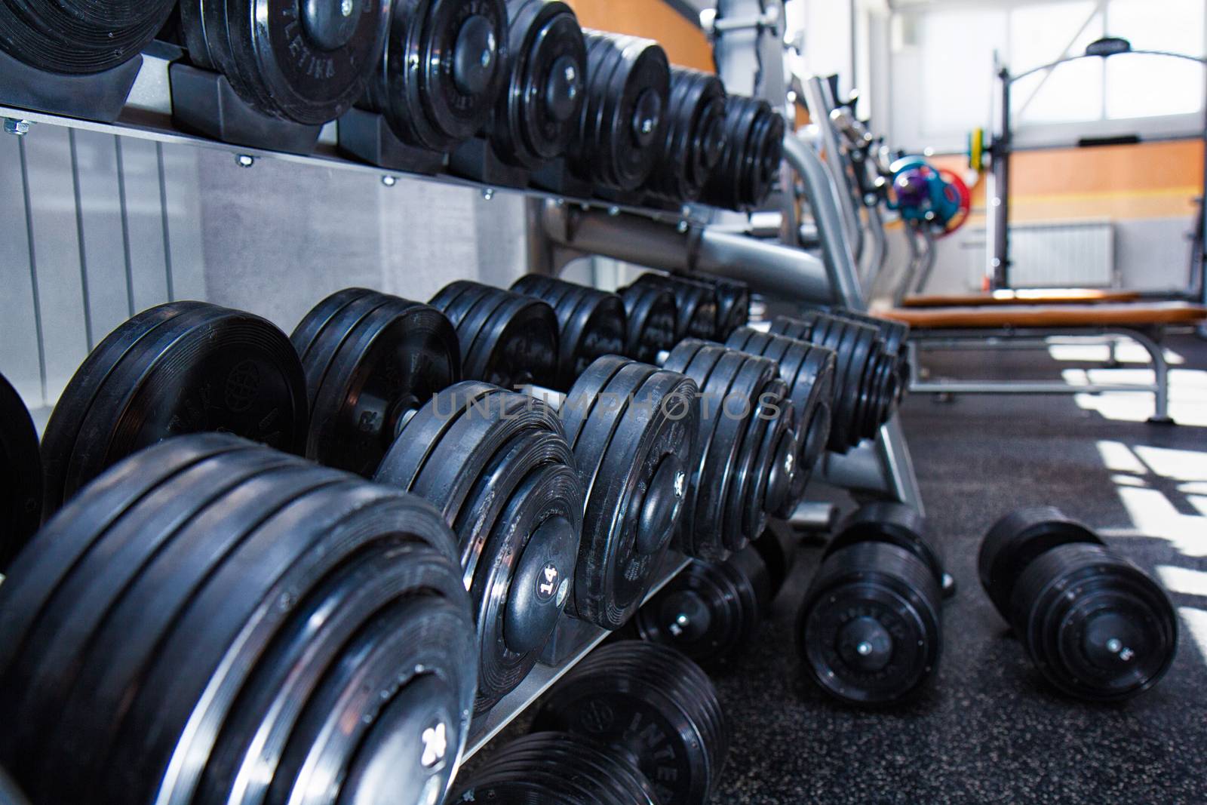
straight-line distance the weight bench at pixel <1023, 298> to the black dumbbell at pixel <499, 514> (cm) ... 278
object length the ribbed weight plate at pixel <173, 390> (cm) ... 20
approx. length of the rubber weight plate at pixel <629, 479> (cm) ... 22
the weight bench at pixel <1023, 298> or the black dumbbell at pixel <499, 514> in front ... black dumbbell
